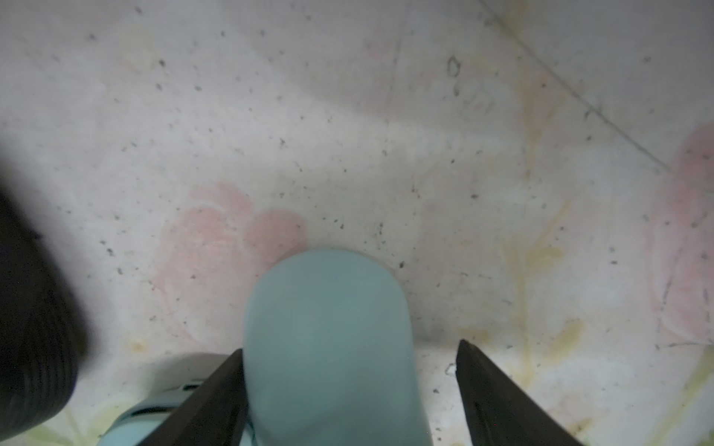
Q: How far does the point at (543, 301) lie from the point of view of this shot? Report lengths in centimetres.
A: The camera is 10.5 centimetres from the point at (543, 301).
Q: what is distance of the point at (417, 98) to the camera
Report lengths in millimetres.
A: Approximately 79 millimetres.
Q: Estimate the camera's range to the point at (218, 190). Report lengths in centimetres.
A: It's roughly 8.3 centimetres from the lens.
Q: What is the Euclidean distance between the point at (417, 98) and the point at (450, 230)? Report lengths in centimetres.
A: Just about 4.4 centimetres.
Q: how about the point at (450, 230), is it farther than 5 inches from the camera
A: no
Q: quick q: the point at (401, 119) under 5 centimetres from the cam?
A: no
